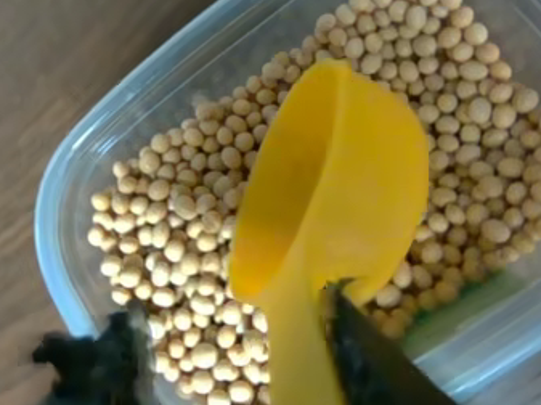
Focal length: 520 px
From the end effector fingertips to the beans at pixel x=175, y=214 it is 7.6 cm.
